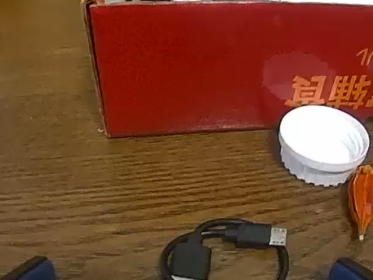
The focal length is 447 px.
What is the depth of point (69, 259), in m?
0.165
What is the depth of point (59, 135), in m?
0.220
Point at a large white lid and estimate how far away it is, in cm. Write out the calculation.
Location: (322, 145)
Opposite edges: (278, 134), (366, 156)
Span in the image = √((366 - 278)² + (156 - 134)²) = 91 px
True span ≈ 4.1 cm
Depth = focal length · true span / span in the image = 447 · 4.1 / 91 = 20.1 cm
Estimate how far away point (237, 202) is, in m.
0.186
